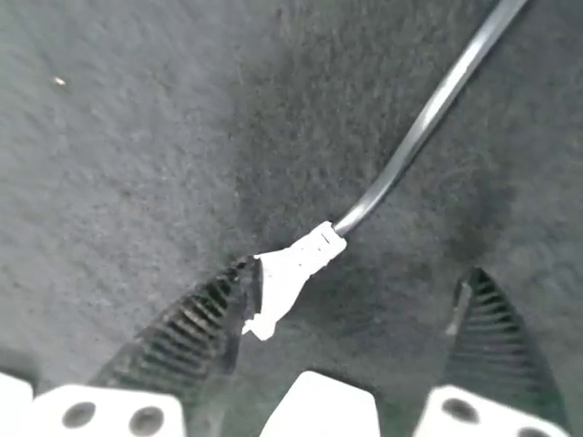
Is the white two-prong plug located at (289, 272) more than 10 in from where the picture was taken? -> No.
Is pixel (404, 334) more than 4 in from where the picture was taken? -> Yes.
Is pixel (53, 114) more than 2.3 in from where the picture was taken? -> Yes.
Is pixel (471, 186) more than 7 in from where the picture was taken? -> No.
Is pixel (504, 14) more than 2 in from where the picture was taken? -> Yes.
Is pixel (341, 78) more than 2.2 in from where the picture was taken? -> Yes.
